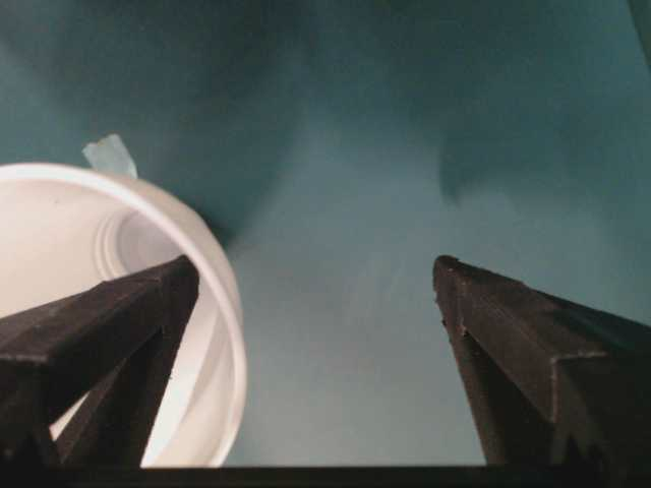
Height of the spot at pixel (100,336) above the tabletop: 11 cm
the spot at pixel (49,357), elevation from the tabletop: 12 cm
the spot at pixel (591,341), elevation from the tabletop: 11 cm
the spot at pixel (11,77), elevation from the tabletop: 0 cm
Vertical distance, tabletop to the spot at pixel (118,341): 10 cm
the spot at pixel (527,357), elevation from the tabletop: 11 cm
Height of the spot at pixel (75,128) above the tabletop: 0 cm
